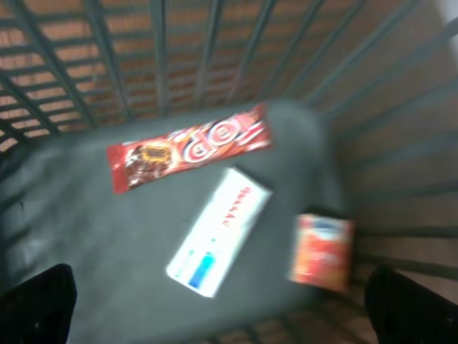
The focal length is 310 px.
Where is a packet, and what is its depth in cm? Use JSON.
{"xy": [146, 159], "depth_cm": 32.0}
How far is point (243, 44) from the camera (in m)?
0.235
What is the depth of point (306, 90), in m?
0.343
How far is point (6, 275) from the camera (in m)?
0.288
